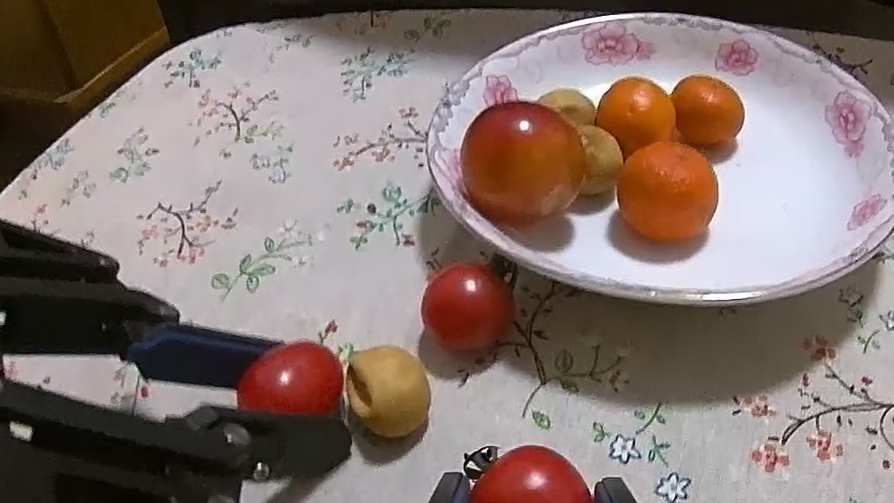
### How wide should I open the fingers to get around the biggest red-orange fruit @ (524, 161)?
(A) 72 mm (B) 125 mm (C) 41 mm (D) 217 mm
C

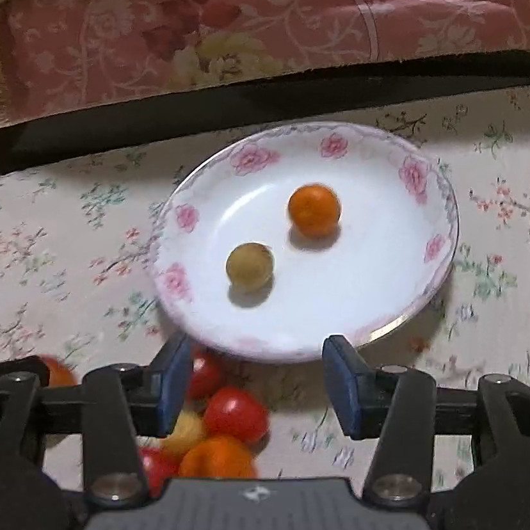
### How wide should I open the fingers to get around the yellowish fruit @ (249, 265)?
(A) 27 mm (B) 103 mm (C) 14 mm (D) 52 mm
A

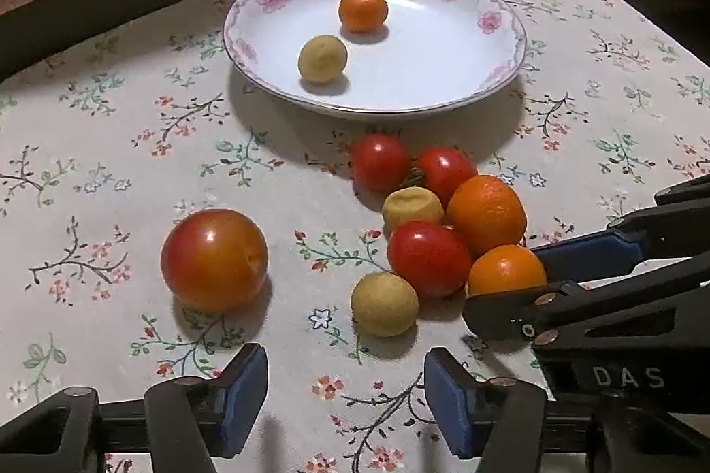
### How wide should I open the fingers to get around the red-orange tomato @ (216, 252)?
(A) 79 mm (B) 148 mm (C) 42 mm (D) 22 mm
C

